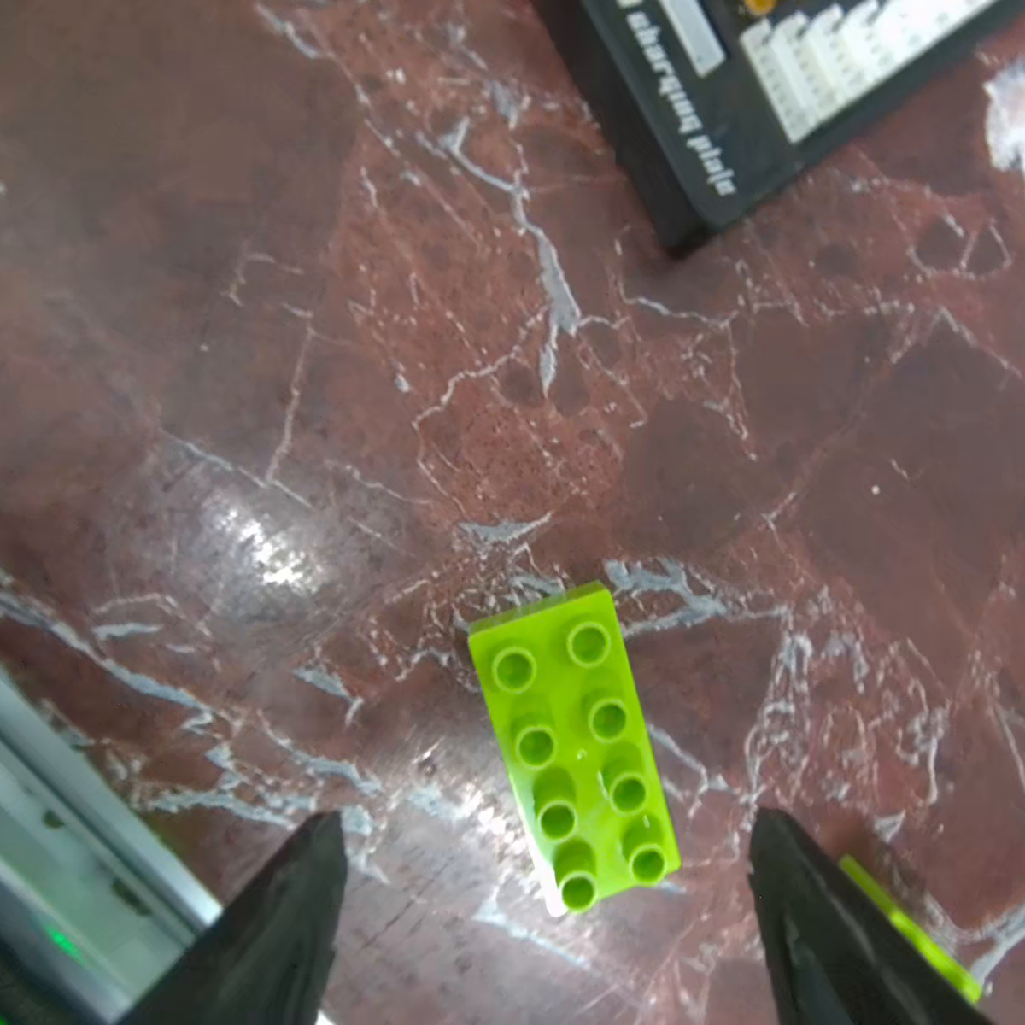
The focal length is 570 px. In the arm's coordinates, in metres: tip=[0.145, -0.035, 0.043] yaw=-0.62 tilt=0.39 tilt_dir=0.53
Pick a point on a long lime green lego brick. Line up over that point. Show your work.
Long lime green lego brick: pixel (575, 745)
Going straight down, the gripper lands at: (524, 755)
Offset right in the image ≈ 0.011 m
Offset up in the image ≈ 0.000 m
Image right, in the arm's axes = (cos(yaw), sin(yaw)) = (cos(-0.62), sin(-0.62)) = (0.814, -0.581)
Image up, in the arm's axes = (-sin(yaw), cos(yaw)) = (0.581, 0.814)
Move = offset right × image right + offset up × image up = 0.011 × (0.814, -0.581) + 0.000 × (0.581, 0.814) = (0.009, -0.006) m
Goal = tip + move = (0.145, -0.035) + (0.009, -0.006) = (0.154, -0.041) m
Distance to move = √(0.009² + (-0.006)²) = 0.011 m
Lined up before moving (within 0.02 m)? 0.011 < 0.02, so yes
